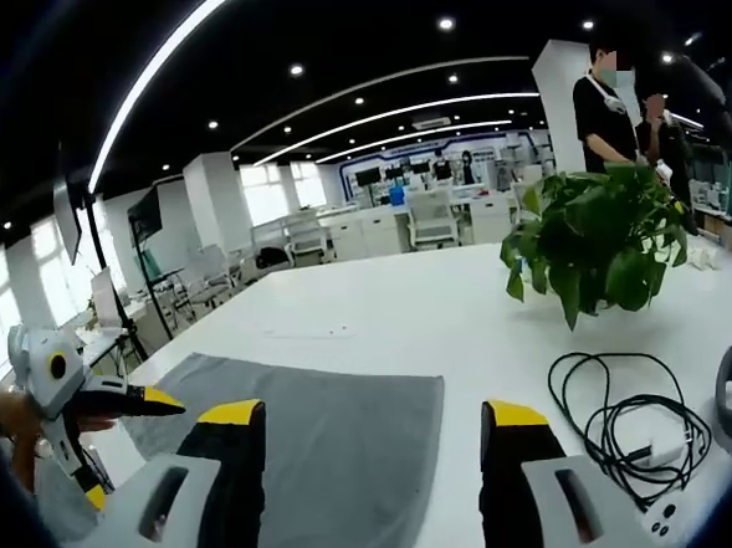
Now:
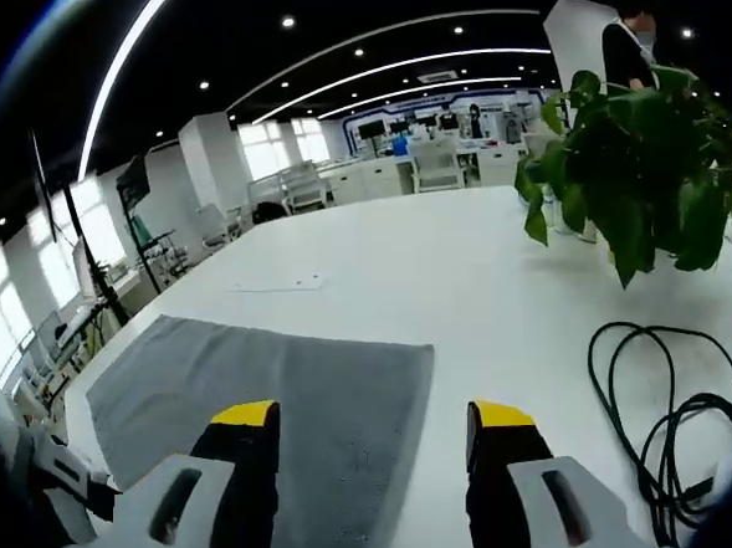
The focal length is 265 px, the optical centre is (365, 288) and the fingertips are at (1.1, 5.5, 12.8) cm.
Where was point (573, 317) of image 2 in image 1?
[539, 352]
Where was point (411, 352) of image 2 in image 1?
[428, 382]
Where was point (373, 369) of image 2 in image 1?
[402, 395]
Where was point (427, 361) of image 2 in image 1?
[439, 388]
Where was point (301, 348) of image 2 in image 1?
[339, 382]
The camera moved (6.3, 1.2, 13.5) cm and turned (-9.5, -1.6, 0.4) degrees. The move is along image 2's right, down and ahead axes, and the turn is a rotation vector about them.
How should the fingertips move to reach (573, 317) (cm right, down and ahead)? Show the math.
Match in image 1: (539, 352)
Lens distortion: too large to triangulate
Estimated depth ≈ 23.4 cm
Right of the camera ≈ 24.1 cm
Down from the camera ≈ 3.4 cm
Offset = (right, down, depth) − fingertips = (24.1, 3.4, 23.4) − (1.1, 5.5, 12.8) = (23.0, -2.1, 10.6) cm
Between the fingers? no
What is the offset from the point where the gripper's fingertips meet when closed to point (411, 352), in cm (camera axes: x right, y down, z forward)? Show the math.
Match in image 1: (428, 382)
Lens distortion: too large to triangulate
Estimated depth ≈ 27.3 cm
Right of the camera ≈ 5.0 cm
Down from the camera ≈ 6.8 cm
Offset = (right, down, depth) − fingertips = (5.0, 6.8, 27.3) − (1.1, 5.5, 12.8) = (3.9, 1.3, 14.5) cm
Between the fingers? no
